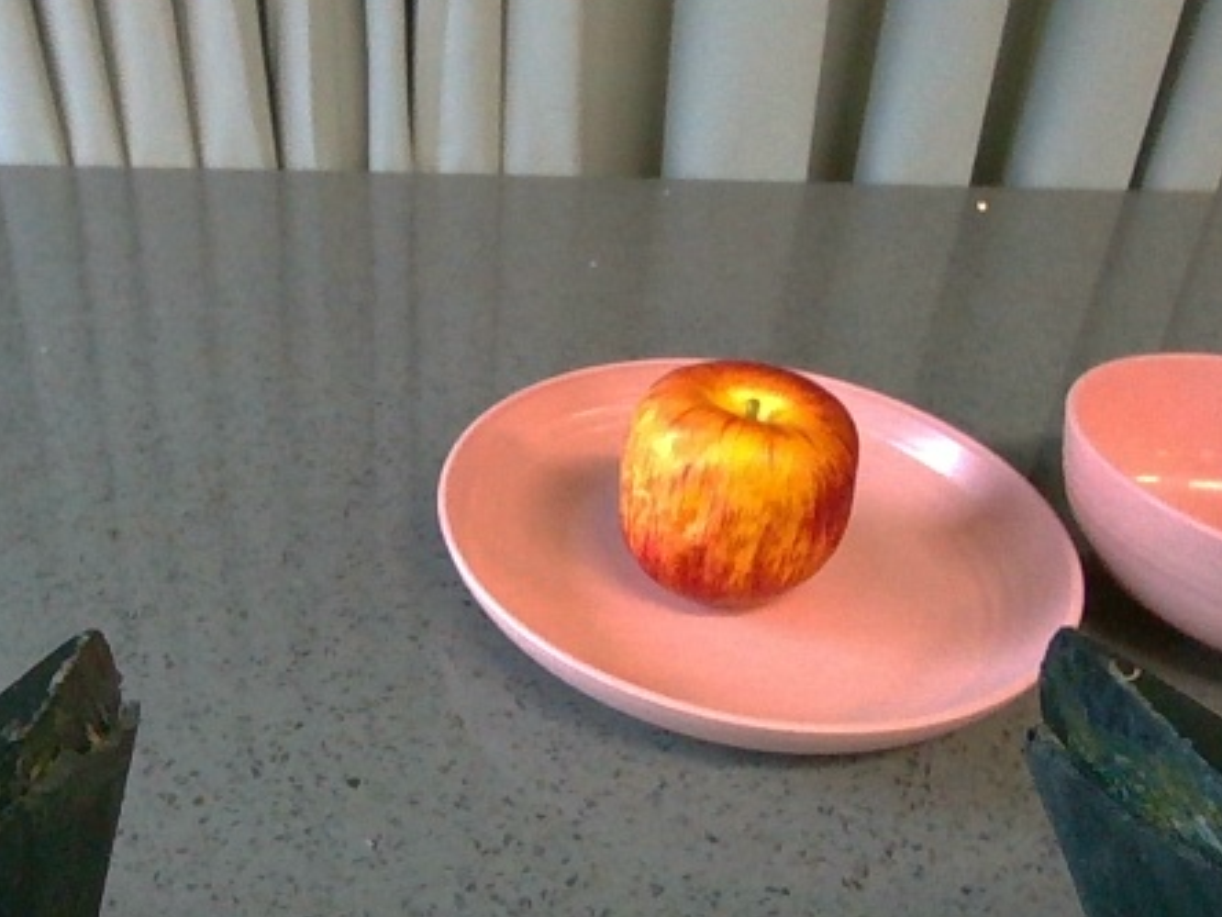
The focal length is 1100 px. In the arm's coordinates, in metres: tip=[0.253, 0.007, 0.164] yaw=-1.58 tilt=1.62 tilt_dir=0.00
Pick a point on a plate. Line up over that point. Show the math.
Plate: pixel (904, 634)
Going straight down, the gripper lands: below the picture
Error right in the picture ~ 0.127 m
Error up in the picture ~ 0.180 m
Picture right, in the arm's axes = (cos(yaw), sin(yaw)) = (cos(-1.58), sin(-1.58)) = (-0.009, -1.000)
Picture up, in the arm's axes = (-sin(yaw), cos(yaw)) = (1.000, -0.009)
Move = error right * picture right + error up * picture up = 0.127 * (-0.009, -1.000) + 0.180 * (1.000, -0.009) = (0.179, -0.129) m
New position = tip + move = (0.253, 0.007) + (0.179, -0.129) = (0.432, -0.122) m
Distance to move = sqrt(0.179**2 + (-0.129)**2) = 0.221 m
Lined up before the move (within 0.02 m)? 0.221 >= 0.02, so no
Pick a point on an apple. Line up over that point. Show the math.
Apple: pixel (738, 477)
Going straight down, the gripper lands: below the picture
Error right in the picture ~ 0.069 m
Error up in the picture ~ 0.179 m
Picture right, in the arm's axes = (cos(yaw), sin(yaw)) = (cos(-1.58), sin(-1.58)) = (-0.009, -1.000)
Picture up, in the arm's axes = (-sin(yaw), cos(yaw)) = (1.000, -0.009)
Move = error right * picture right + error up * picture up = 0.069 * (-0.009, -1.000) + 0.179 * (1.000, -0.009) = (0.178, -0.071) m
New position = tip + move = (0.253, 0.007) + (0.178, -0.071) = (0.431, -0.064) m
Distance to move = sqrt(0.178**2 + (-0.071)**2) = 0.192 m
Lined up before the move (within 0.02 m)? 0.192 >= 0.02, so no
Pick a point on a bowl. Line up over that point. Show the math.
Bowl: pixel (1220, 494)
Going straight down, the gripper lands: below the picture
Error right in the picture ~ 0.262 m
Error up in the picture ~ 0.247 m
Picture right, in the arm's axes = (cos(yaw), sin(yaw)) = (cos(-1.58), sin(-1.58)) = (-0.009, -1.000)
Picture up, in the arm's axes = (-sin(yaw), cos(yaw)) = (1.000, -0.009)
Move = error right * picture right + error up * picture up = 0.262 * (-0.009, -1.000) + 0.247 * (1.000, -0.009) = (0.245, -0.264) m
New position = tip + move = (0.253, 0.007) + (0.245, -0.264) = (0.498, -0.257) m
Distance to move = sqrt(0.245**2 + (-0.264)**2) = 0.360 m
Lined up before the move (within 0.02 m)? 0.360 >= 0.02, so no
